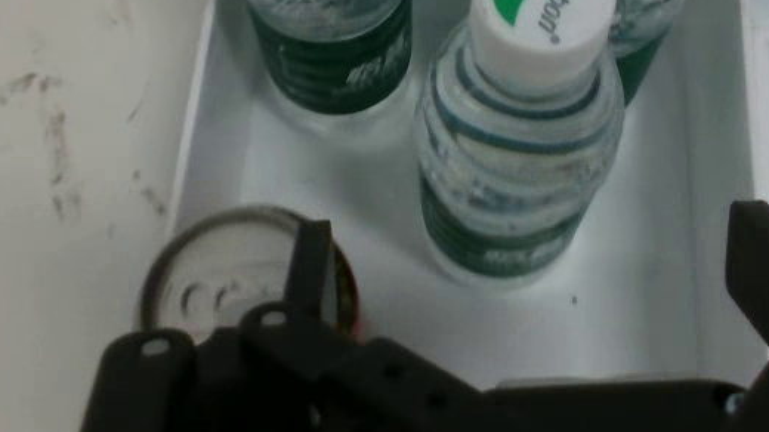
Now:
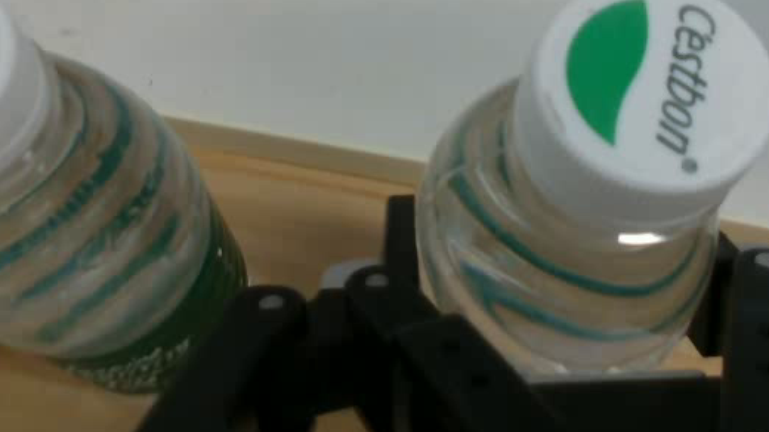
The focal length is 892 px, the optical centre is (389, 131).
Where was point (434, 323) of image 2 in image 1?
on the gripper
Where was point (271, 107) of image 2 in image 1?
out of view
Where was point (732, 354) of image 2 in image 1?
on the gripper
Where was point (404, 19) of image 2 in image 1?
out of view
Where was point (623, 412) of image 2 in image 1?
on the gripper
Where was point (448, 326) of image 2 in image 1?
on the gripper
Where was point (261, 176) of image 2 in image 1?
out of view
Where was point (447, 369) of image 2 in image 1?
on the gripper
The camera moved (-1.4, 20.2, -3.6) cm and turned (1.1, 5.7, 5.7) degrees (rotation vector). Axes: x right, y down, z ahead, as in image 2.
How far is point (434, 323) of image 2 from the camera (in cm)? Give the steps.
In image 1: it moves with the camera, so can't triangulate
Depth by eye ≈ 12.2 cm
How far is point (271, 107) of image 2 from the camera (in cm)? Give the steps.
In image 1: out of view, so can't triangulate
Depth by eye ≈ 34.2 cm
